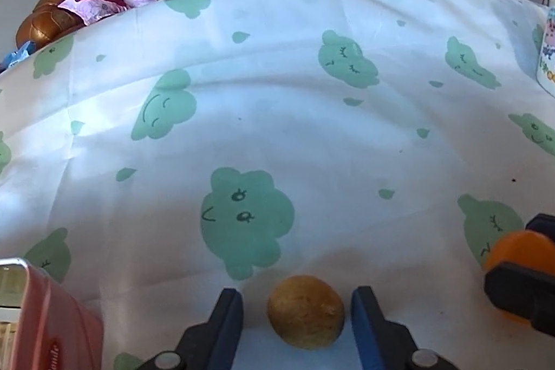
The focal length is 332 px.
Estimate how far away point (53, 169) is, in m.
0.189
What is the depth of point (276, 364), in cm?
11.2
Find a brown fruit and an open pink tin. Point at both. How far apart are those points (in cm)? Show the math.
Brown fruit: pixel (305, 318), depth ≈ 10.3 cm
Open pink tin: pixel (55, 350), depth ≈ 8.4 cm
Offset in the image plane ≈ 8.7 cm
Depth offset = 10.3 - 8.4 = 1.9 cm
Total distance = sqrt(offset in the image plane^2 + depth offset^2) = sqrt(8.7^2 + 1.9^2) = 8.9 cm
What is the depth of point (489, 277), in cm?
10.3
